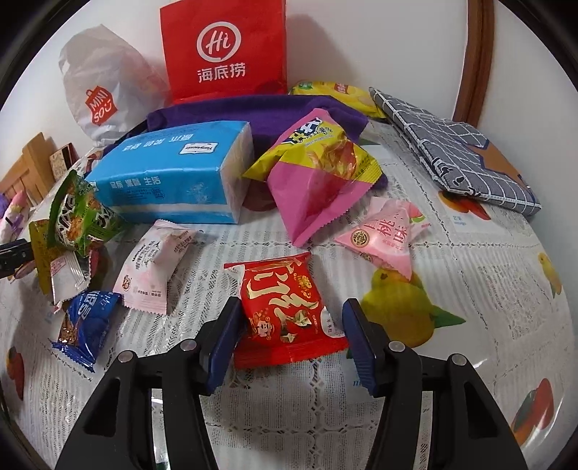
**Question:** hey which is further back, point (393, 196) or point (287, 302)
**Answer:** point (393, 196)

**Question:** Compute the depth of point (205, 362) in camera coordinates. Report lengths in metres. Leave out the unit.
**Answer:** 0.066

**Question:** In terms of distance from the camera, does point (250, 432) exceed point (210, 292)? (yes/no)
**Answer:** no

